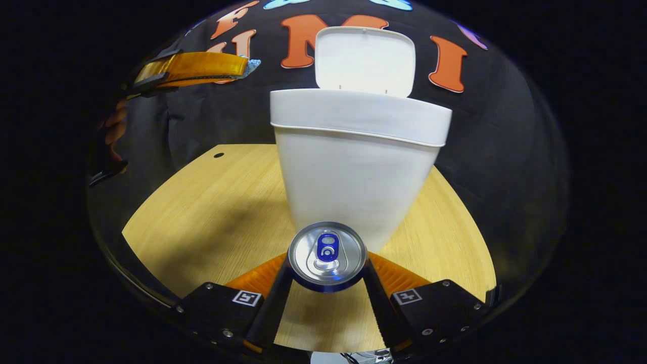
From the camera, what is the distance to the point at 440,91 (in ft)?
1.116

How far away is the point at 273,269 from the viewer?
10.9cm

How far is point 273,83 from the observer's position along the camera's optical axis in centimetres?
43.7

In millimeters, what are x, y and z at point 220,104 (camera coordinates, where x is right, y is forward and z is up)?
(-412, 465, 370)

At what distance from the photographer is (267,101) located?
19.73 inches

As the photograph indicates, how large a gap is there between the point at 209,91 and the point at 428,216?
864mm

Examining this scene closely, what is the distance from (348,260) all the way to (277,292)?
0.191 ft

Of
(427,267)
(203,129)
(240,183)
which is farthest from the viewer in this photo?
(203,129)

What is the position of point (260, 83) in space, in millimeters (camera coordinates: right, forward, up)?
(-230, 437, 425)

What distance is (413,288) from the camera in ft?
0.238

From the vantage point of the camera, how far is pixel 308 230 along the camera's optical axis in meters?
0.128

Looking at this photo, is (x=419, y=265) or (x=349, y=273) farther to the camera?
(x=419, y=265)

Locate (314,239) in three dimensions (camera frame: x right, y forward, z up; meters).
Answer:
(-0.008, 0.122, -0.047)

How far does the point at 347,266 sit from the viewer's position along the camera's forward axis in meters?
0.107

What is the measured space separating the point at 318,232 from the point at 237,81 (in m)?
0.668

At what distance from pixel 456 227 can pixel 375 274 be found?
13.89 inches

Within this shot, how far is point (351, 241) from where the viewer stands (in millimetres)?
120

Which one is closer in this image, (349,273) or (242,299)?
(242,299)

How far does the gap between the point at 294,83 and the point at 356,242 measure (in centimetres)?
55.9

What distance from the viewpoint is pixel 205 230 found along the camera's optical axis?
0.250 meters

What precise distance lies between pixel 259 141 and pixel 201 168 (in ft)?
0.973

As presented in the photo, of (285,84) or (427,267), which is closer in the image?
(427,267)

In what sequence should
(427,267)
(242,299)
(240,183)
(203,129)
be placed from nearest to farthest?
(242,299) → (427,267) → (240,183) → (203,129)
